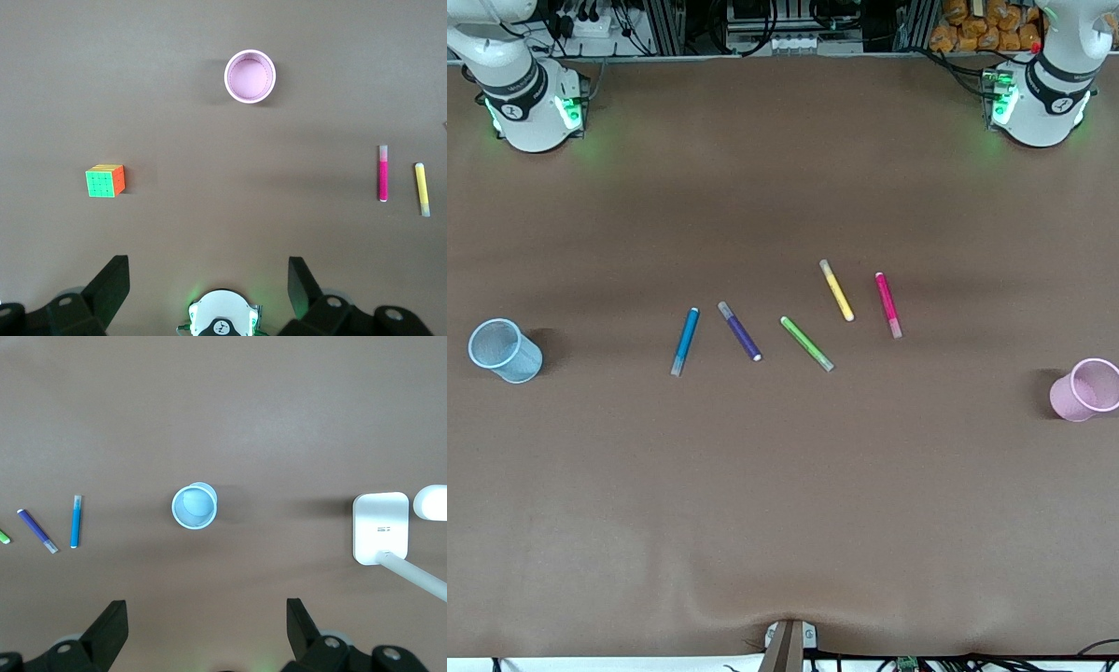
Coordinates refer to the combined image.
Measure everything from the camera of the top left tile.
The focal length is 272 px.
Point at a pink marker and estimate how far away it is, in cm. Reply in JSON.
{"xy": [383, 182], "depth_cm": 59.9}
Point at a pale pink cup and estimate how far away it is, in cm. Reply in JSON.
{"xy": [249, 76], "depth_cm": 55.0}
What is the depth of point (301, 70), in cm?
54.9
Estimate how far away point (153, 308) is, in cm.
75.0
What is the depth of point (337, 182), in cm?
61.2
